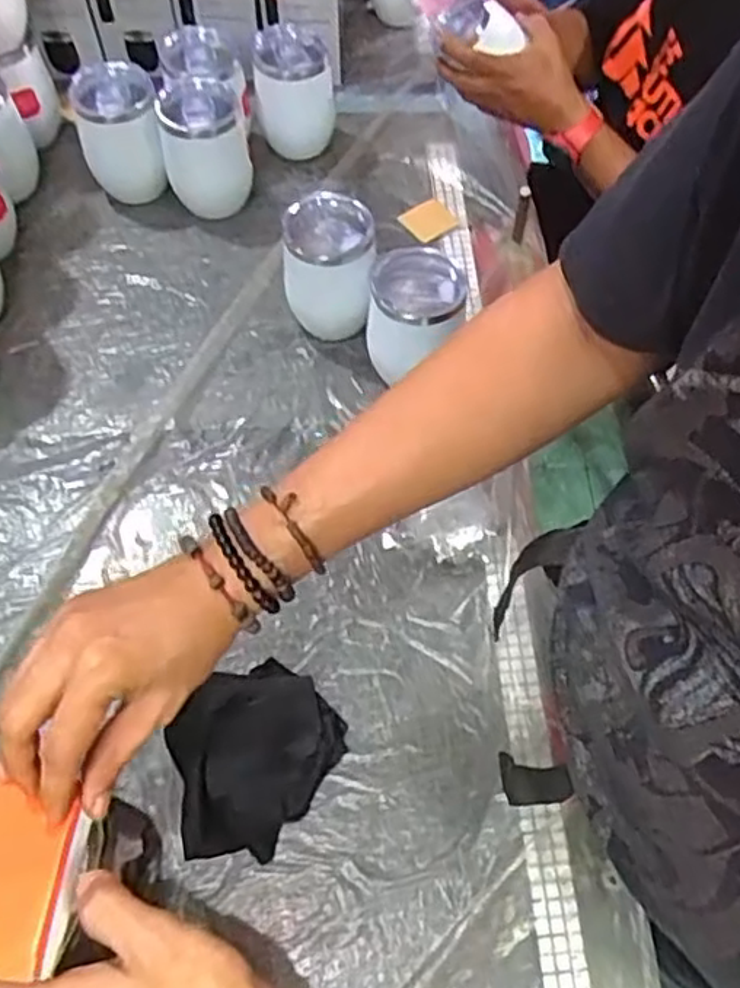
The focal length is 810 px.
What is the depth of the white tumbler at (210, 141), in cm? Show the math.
Edges: (192, 78), (219, 221)
True size ≈ 14.7 cm
Size in the image = √((219 − 192)² + (221 − 78)²) = 146 px
Distance = focal length × true size / size in the image = 810 × 14.7 / 146 = 81.6 cm
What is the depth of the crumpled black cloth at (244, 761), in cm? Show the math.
Edges: (266, 660), (266, 864)
True size ≈ 13.5 cm
Size in the image = 864 − 660 = 204 px
Distance = focal length × true size / size in the image = 810 × 13.5 / 204 = 53.6 cm
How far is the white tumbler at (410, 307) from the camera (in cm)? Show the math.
Edges: (399, 248), (398, 381)
True size ≈ 11.5 cm
Size in the image = √((399 − 398)² + (381 − 248)²) = 133 px
Distance = focal length × true size / size in the image = 810 × 11.5 / 133 = 70.0 cm
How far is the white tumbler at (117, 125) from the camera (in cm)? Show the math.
Edges: (106, 61), (127, 205)
True size ≈ 15.0 cm
Size in the image = √((127 − 106)² + (205 − 61)²) = 146 px
Distance = focal length × true size / size in the image = 810 × 15.0 / 146 = 83.2 cm
